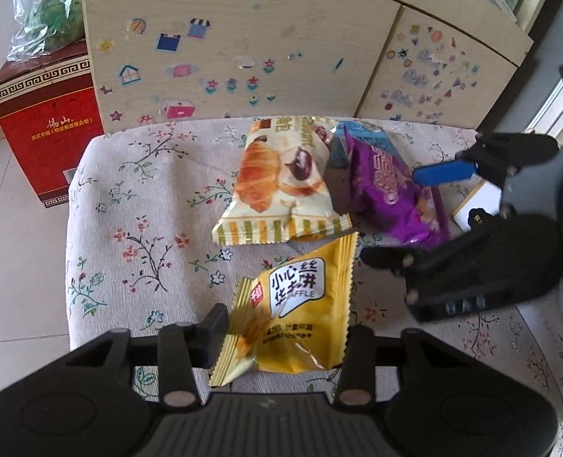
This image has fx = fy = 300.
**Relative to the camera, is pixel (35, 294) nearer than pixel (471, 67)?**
nope

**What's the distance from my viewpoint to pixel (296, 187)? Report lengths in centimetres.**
17.7 cm

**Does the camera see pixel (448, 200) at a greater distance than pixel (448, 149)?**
nope

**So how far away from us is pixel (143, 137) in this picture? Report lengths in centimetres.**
23.9 cm

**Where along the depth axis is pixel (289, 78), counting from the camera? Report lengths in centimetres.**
25.9 cm

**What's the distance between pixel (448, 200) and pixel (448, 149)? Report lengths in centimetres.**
11.3 cm

